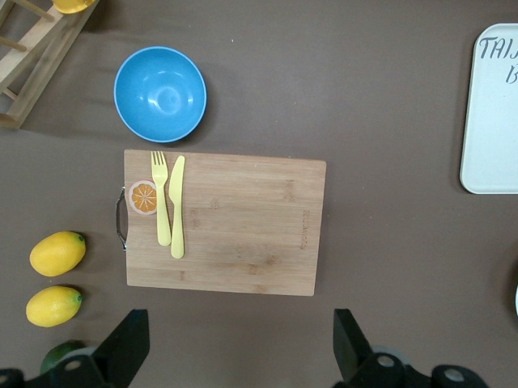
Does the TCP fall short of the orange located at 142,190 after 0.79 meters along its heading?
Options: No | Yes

No

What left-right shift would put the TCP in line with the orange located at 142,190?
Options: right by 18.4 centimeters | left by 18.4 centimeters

left by 18.4 centimeters

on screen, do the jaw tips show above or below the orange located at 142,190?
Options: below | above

below

